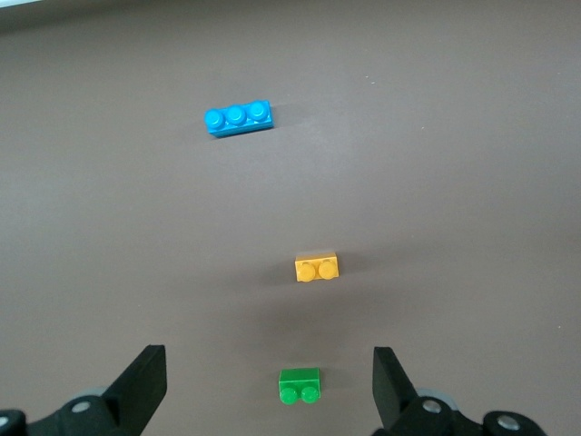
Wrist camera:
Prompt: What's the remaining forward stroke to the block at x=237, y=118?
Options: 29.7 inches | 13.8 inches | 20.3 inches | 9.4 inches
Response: 13.8 inches

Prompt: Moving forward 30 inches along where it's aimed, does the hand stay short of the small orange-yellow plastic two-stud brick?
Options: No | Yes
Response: No

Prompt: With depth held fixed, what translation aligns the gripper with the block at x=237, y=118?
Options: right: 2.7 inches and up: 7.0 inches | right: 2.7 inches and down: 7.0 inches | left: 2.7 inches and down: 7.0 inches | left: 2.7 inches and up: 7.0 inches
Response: left: 2.7 inches and up: 7.0 inches

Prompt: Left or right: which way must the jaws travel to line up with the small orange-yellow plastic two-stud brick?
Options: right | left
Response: right

